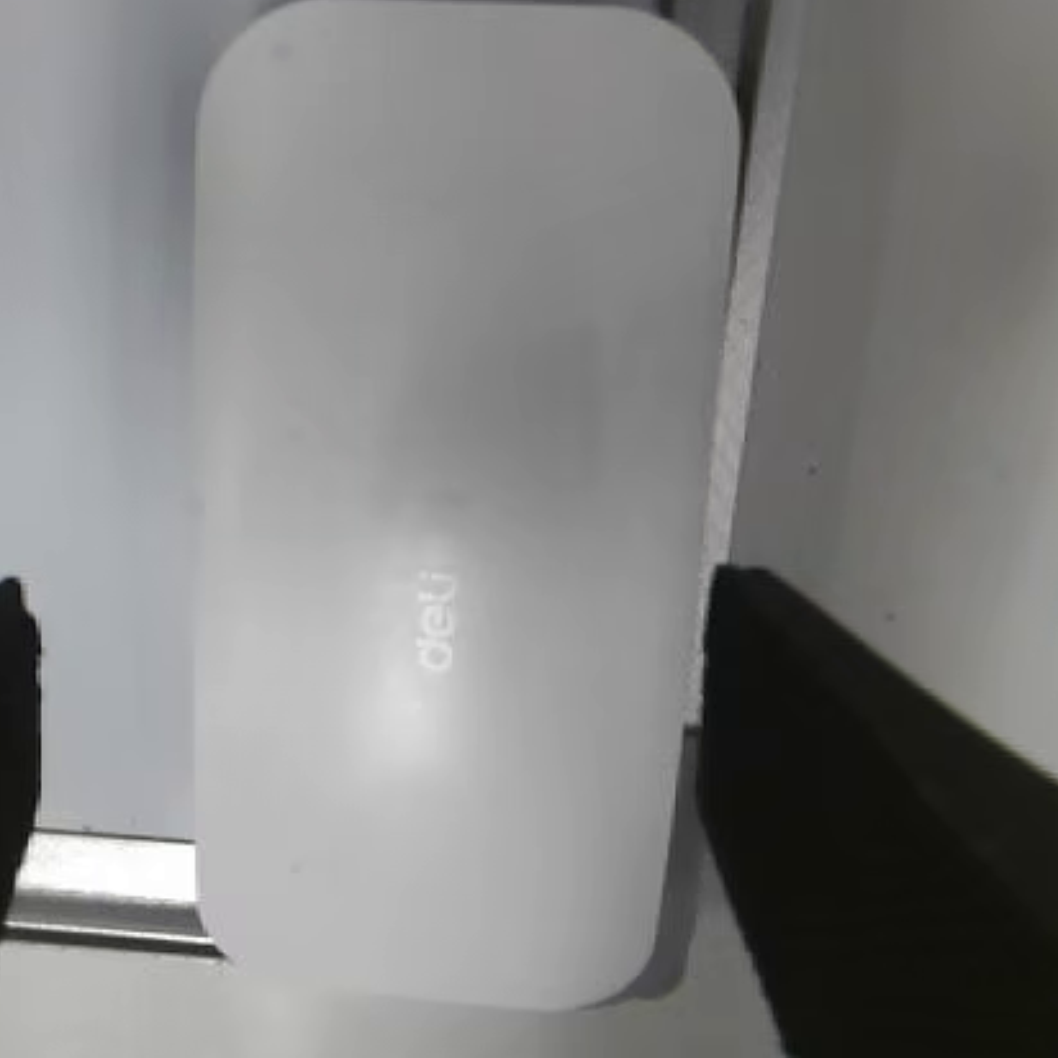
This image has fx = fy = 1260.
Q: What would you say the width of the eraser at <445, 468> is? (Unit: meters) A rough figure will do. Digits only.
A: 0.06
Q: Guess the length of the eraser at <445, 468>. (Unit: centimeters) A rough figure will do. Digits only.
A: 13
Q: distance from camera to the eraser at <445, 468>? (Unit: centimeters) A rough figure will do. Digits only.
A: 15
